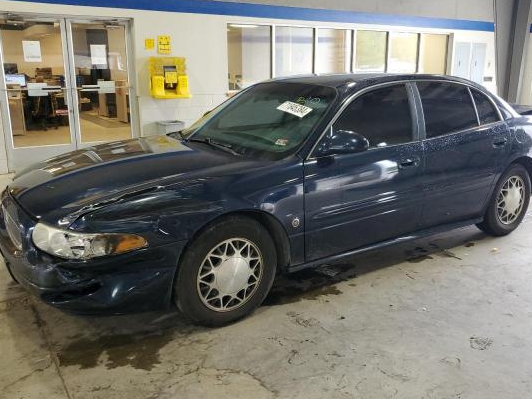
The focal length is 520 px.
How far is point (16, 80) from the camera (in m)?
8.008
